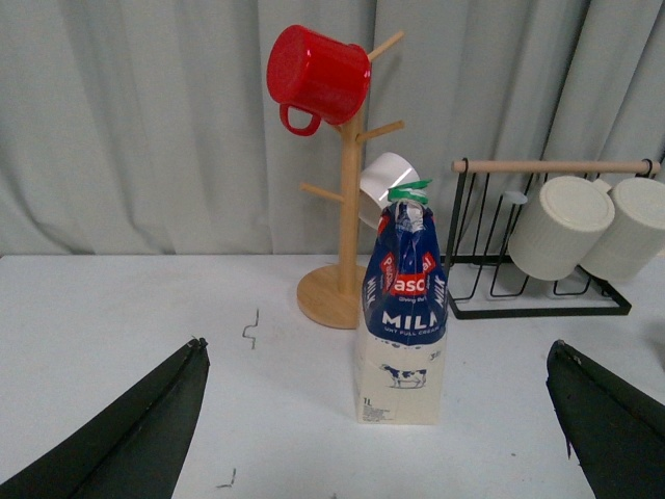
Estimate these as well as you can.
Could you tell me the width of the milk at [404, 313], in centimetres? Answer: Something like 7.2 centimetres.
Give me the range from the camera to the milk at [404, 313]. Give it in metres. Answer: Roughly 0.301 metres.
